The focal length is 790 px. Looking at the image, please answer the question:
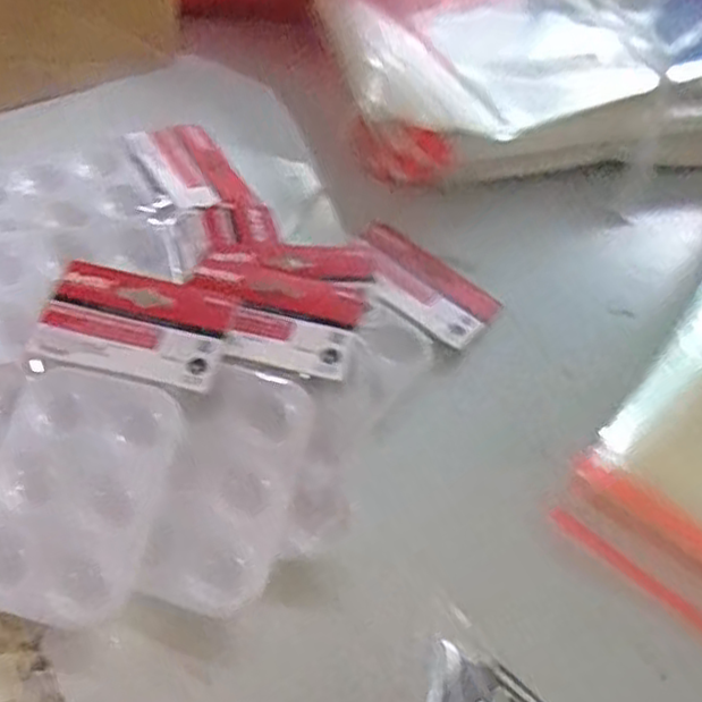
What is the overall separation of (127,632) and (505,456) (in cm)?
22.5

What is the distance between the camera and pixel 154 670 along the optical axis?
0.345 meters

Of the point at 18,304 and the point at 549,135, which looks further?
the point at 549,135

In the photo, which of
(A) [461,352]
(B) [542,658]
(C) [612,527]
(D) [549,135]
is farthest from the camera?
(D) [549,135]

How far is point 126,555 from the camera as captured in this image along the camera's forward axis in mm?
361

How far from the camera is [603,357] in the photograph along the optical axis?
52.0cm

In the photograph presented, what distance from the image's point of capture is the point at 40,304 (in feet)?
1.361

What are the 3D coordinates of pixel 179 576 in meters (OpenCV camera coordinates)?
(-0.082, 0.108, 0.362)

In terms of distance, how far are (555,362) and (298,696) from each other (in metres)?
0.259

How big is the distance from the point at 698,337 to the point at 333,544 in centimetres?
29.5

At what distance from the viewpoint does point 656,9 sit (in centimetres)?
79.6

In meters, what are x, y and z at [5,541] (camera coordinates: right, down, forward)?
(-0.166, 0.092, 0.354)

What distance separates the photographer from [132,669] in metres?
0.342

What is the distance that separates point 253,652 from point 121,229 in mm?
261

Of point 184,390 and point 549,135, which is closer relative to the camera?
point 184,390

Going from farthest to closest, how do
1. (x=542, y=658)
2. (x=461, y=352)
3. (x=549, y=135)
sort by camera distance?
(x=549, y=135) → (x=461, y=352) → (x=542, y=658)

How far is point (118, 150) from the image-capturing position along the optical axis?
541mm

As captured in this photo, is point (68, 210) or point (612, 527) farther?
point (68, 210)

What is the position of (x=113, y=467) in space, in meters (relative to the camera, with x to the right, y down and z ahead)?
(-0.117, 0.058, 0.373)

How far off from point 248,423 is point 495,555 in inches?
5.65

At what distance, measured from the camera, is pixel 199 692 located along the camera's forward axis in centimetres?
34.7

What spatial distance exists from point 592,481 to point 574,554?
0.049m

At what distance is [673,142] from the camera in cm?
62.2
